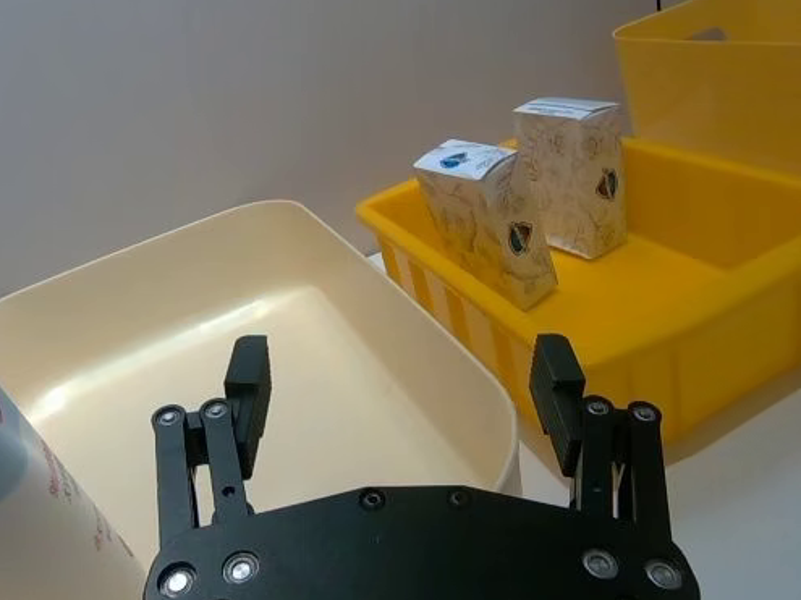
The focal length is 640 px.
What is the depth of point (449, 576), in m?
0.110
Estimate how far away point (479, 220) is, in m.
0.365
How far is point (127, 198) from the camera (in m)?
0.447
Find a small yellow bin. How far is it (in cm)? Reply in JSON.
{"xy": [728, 285], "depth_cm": 25.3}
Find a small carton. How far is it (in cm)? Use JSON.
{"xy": [481, 201], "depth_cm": 35.3}
